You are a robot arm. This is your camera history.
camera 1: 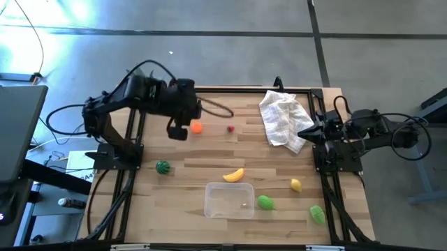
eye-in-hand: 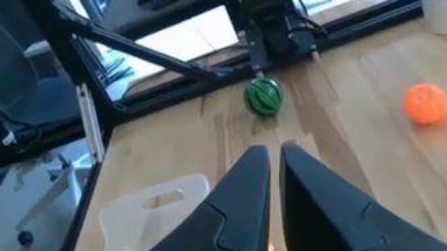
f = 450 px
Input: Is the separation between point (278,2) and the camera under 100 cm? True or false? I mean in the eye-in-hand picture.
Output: true
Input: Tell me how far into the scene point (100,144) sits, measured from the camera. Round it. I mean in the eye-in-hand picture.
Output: roughly 80 cm
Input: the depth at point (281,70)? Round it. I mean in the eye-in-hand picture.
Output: roughly 81 cm
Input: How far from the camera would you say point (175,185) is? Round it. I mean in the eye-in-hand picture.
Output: roughly 53 cm
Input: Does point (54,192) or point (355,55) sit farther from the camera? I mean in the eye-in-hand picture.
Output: point (54,192)
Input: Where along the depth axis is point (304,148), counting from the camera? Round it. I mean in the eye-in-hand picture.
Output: roughly 62 cm
